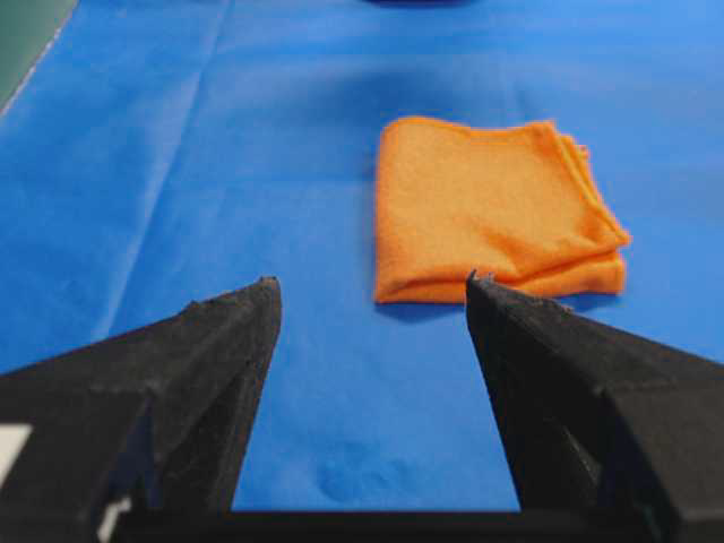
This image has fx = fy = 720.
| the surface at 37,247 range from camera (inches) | 19 |
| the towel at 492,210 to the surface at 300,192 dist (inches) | 5 |
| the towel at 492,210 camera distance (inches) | 18 |
